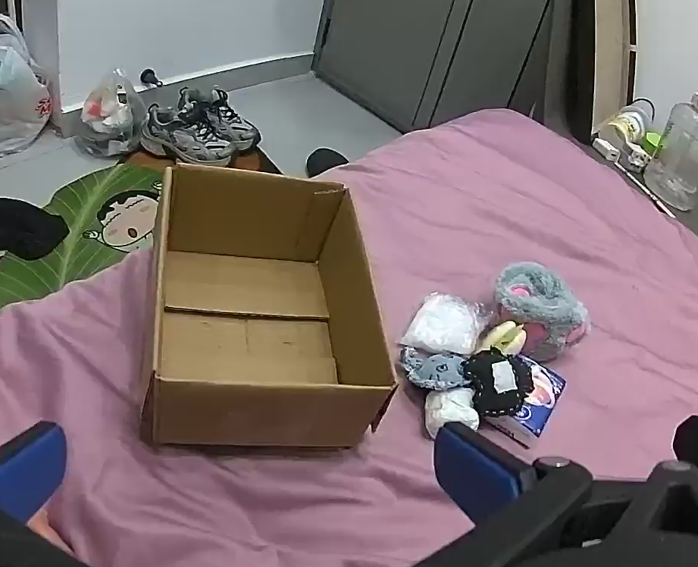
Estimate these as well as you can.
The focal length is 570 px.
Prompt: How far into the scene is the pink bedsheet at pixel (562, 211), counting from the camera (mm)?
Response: 692

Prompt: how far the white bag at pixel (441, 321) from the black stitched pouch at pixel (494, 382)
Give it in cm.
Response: 8.0

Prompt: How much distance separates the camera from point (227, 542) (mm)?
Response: 335

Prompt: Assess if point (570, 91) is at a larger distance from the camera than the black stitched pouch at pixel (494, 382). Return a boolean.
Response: true

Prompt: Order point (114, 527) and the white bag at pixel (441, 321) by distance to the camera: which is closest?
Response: point (114, 527)

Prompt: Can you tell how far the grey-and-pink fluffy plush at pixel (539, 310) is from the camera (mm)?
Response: 474

